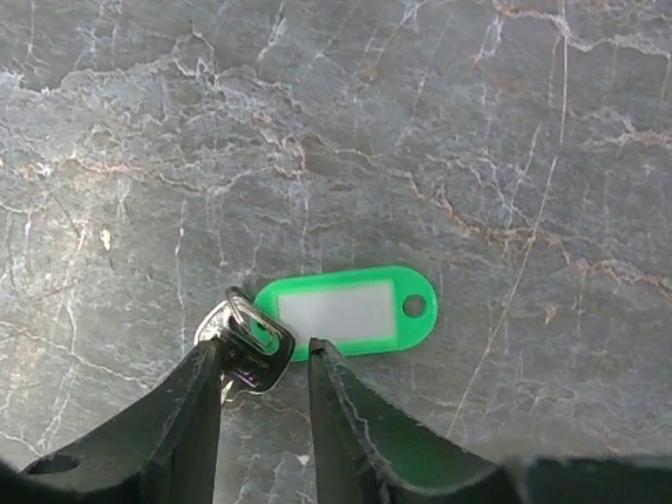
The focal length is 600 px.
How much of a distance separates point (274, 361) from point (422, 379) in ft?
0.131

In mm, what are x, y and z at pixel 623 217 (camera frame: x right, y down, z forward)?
(74, -9, 163)

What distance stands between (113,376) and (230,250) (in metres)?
0.047

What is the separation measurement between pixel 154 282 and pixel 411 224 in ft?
0.228

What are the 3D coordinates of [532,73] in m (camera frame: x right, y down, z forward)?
(0.049, -0.045, 0.160)

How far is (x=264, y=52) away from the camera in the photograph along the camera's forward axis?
154 millimetres

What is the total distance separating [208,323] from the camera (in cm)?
15.5

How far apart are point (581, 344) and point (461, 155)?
5.9 cm

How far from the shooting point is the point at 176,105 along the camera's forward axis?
6.03 inches

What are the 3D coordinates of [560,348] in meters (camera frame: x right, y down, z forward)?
(0.059, 0.026, 0.163)

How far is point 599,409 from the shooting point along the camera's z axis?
164 mm

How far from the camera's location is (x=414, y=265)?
159 millimetres

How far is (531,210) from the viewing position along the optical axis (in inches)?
6.33

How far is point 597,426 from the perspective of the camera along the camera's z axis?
0.539 ft

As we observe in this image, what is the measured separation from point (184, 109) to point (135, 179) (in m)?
0.022

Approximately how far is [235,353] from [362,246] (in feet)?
0.142

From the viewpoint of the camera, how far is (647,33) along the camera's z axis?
16.1 cm

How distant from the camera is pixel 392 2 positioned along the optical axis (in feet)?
0.513
